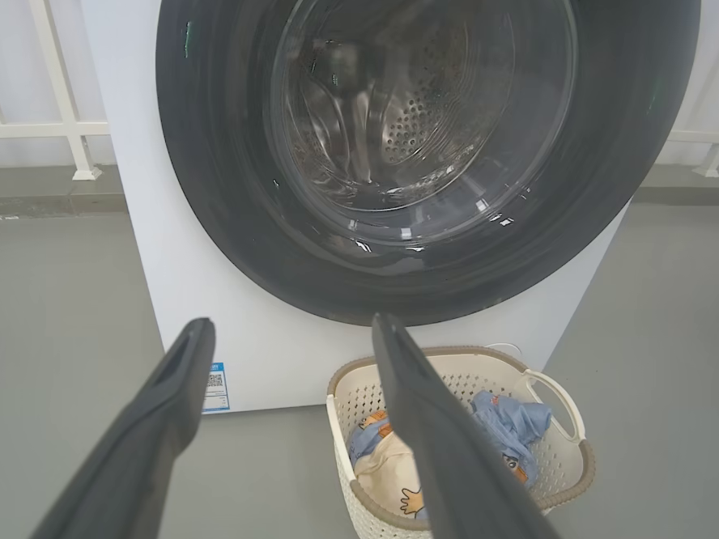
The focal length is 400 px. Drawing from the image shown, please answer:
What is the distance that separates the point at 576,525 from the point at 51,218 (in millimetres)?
1322

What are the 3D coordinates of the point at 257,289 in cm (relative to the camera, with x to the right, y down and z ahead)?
(-11.8, 2.4, 45.7)

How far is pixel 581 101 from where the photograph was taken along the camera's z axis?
0.405m

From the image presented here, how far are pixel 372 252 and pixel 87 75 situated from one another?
0.944 meters

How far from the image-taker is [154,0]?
0.288 meters

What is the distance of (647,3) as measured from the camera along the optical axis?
33.9 cm

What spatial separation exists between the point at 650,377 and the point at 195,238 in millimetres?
818

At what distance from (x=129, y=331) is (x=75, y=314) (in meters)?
0.135

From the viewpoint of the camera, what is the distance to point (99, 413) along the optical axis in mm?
563

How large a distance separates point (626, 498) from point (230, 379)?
55.9cm

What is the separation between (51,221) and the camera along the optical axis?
100.5cm

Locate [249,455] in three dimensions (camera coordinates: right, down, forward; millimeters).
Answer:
(-154, 264, 556)

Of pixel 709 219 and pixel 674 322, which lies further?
pixel 709 219

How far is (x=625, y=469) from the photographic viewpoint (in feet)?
2.019

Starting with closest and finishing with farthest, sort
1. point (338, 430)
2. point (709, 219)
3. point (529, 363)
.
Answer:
point (338, 430)
point (529, 363)
point (709, 219)

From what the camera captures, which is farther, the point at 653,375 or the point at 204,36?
the point at 653,375

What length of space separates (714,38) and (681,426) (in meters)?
1.300

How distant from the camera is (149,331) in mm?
700

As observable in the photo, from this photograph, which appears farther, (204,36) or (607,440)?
(607,440)

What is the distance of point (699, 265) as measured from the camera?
3.722 feet

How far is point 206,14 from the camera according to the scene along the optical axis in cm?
27.8

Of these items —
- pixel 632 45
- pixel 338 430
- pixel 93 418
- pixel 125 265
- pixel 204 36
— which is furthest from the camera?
pixel 125 265

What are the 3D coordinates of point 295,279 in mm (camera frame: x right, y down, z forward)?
(-69, 12, 428)
